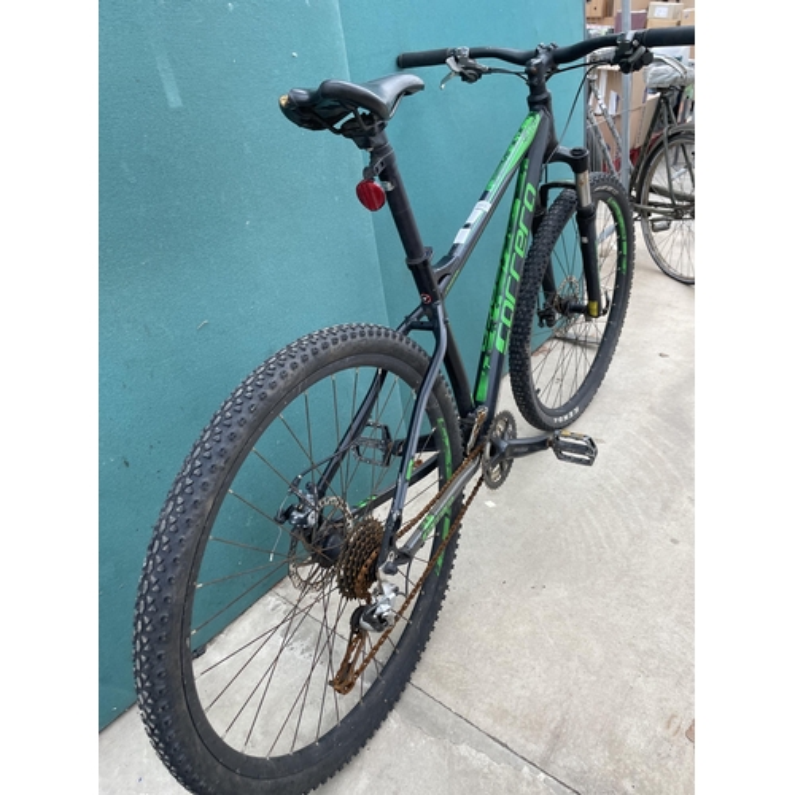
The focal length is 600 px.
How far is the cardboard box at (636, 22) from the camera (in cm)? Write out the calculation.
Opposite edges: (614, 22), (647, 20)
Real size ~ 26.2 cm
Apparent size = sqrt((647 - 614)**2 + (22 - 20)**2) = 33 px
Depth = focal length * real size / apparent size = 600 * 26.2 / 33 = 476.4 cm
